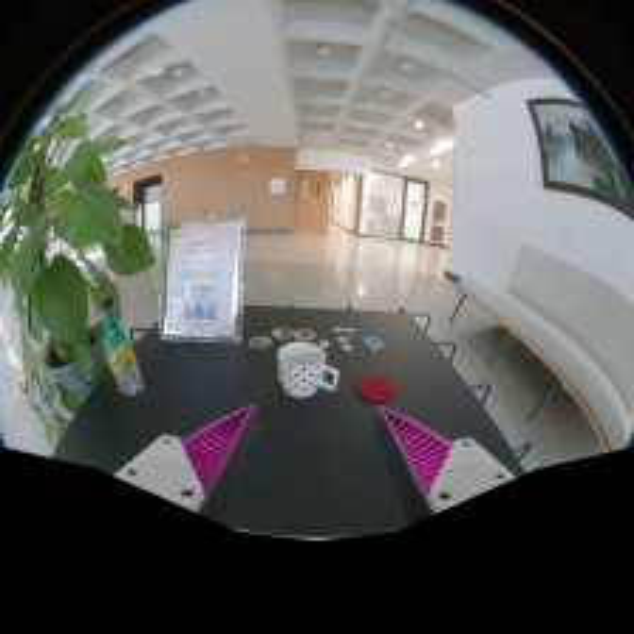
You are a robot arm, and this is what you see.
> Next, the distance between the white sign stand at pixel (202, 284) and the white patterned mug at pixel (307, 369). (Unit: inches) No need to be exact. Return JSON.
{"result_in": 15}
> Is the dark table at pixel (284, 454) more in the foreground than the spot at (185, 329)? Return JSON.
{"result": true}
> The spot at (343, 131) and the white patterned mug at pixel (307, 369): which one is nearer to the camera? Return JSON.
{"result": "white patterned mug at pixel (307, 369)"}
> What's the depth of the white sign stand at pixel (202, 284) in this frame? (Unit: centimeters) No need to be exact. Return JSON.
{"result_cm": 61}
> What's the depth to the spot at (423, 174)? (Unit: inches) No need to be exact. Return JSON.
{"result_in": 248}
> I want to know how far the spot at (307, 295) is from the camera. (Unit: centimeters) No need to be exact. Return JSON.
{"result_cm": 233}
